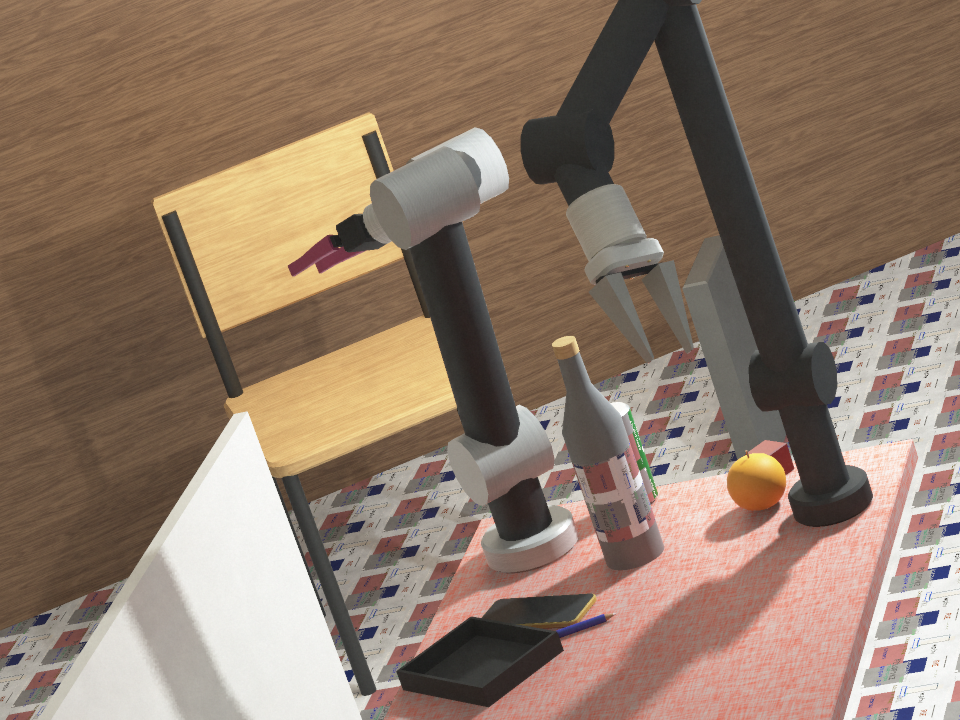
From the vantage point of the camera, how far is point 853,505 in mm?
4717

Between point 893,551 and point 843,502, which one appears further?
point 893,551

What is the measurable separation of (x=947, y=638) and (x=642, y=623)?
1649mm

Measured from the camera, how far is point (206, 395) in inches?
292.19

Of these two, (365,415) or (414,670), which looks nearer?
(414,670)

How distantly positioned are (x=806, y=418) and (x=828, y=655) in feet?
1.259

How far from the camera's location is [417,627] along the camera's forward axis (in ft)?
22.499

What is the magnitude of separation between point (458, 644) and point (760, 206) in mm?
655

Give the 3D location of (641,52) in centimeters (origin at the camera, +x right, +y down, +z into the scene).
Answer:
(18.7, -35.6, 447.0)

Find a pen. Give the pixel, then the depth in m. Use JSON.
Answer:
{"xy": [584, 625], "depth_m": 4.670}

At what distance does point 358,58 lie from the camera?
7315 millimetres

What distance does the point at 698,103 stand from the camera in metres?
4.527

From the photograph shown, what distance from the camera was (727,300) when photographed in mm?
6908

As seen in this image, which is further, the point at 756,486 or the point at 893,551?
the point at 893,551

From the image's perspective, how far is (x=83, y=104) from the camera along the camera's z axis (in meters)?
7.197

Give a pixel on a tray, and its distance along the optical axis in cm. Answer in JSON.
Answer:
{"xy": [480, 661], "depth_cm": 467.8}

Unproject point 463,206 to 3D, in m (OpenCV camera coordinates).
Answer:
(-0.020, -0.187, 4.695)

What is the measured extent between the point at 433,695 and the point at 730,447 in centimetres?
257.1

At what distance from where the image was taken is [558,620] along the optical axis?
15.426 ft
